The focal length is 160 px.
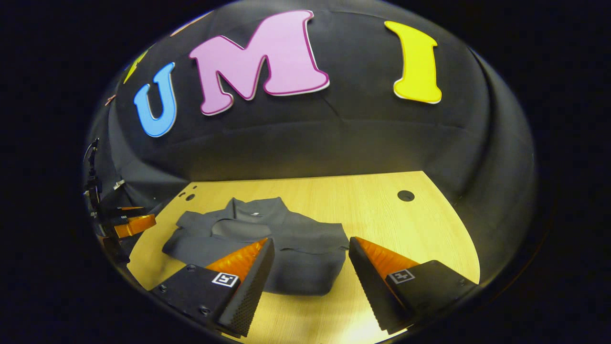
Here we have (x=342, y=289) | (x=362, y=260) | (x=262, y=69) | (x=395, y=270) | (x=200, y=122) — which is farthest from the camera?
(x=200, y=122)

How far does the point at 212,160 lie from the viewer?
19.49 inches

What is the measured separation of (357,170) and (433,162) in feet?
0.975

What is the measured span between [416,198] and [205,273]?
0.467 metres

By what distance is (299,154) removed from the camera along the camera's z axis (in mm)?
451

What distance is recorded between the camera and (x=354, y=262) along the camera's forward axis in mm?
116

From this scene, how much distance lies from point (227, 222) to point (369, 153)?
47.2 centimetres

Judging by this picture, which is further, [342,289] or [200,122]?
[200,122]

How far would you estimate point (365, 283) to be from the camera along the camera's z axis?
8.6cm

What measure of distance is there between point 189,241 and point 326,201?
1.458ft

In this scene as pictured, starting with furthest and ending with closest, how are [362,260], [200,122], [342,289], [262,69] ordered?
[200,122], [262,69], [342,289], [362,260]

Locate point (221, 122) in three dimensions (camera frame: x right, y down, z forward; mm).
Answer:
(-243, -176, 366)

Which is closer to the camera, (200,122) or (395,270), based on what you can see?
(395,270)

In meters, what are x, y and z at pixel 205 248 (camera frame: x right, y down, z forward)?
(-0.268, 0.218, 0.299)

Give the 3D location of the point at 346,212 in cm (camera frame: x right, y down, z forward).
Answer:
(10.1, 10.4, 36.6)

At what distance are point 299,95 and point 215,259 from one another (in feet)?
1.584

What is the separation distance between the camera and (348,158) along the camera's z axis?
1.461ft

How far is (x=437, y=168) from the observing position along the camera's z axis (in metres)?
0.407

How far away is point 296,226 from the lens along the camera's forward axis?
330 mm

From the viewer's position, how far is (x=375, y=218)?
12.93 inches

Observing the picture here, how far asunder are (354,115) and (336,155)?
0.481 ft

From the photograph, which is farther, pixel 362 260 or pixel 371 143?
pixel 371 143

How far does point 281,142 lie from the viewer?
1.376ft
